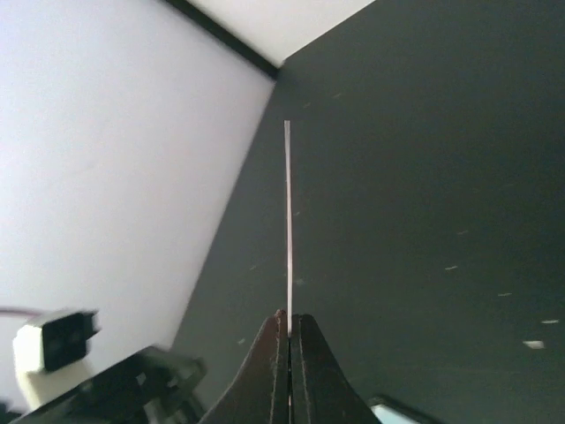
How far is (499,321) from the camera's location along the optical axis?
9.62 inches

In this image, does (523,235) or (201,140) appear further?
(201,140)

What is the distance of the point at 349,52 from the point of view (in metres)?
0.581

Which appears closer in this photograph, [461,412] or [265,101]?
[461,412]

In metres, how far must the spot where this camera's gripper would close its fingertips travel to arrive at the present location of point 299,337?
0.022

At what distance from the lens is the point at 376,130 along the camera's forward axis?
0.442 metres

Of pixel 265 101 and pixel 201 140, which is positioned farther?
pixel 265 101

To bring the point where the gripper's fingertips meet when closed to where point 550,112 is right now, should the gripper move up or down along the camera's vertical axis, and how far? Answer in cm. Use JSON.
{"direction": "up", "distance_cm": 11.3}

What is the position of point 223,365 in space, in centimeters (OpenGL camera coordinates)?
(-8.2, -22.7, -51.4)

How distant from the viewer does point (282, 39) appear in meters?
0.770

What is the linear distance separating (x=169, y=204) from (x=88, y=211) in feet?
0.518

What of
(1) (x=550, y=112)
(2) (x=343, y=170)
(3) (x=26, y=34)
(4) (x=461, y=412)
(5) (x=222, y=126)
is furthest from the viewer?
(5) (x=222, y=126)

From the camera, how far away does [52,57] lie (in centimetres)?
63.8

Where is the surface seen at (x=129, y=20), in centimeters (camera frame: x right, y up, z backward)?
(-30.8, 39.6, -70.3)

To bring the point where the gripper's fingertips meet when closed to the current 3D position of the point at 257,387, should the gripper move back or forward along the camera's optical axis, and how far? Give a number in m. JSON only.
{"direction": "back", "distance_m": 0.039}

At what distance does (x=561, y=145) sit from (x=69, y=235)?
0.739m

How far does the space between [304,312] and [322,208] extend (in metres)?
0.138

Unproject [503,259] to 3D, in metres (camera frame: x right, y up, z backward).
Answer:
(0.170, -0.035, -0.258)

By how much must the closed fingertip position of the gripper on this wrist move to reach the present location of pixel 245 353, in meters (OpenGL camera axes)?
(-0.049, -0.163, -0.386)

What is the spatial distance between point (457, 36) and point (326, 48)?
1.038 ft

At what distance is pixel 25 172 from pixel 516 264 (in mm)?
742

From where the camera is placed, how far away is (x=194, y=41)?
0.772m

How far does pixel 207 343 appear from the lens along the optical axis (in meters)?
0.581

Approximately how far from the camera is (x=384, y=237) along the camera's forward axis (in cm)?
36.1

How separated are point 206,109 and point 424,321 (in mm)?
665

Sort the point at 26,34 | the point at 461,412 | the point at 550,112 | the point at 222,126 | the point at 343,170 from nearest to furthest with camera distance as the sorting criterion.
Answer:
the point at 461,412
the point at 550,112
the point at 343,170
the point at 26,34
the point at 222,126

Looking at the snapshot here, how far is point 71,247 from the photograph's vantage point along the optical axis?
65.8 centimetres
